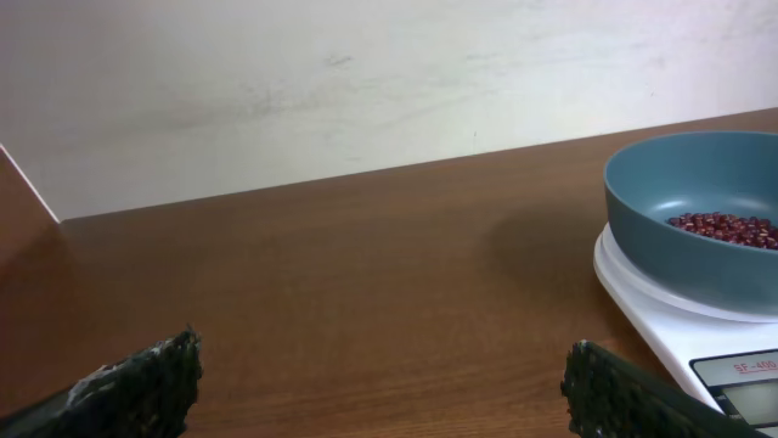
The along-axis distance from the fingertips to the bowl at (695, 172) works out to 24.5 centimetres.
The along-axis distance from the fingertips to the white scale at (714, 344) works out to 11.7 centimetres.
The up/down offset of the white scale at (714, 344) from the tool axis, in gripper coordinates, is 10.7 centimetres down.
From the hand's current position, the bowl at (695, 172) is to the right.
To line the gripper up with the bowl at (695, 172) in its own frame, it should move 25.9 centimetres right and 3.7 centimetres down.
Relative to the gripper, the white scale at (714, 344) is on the right.
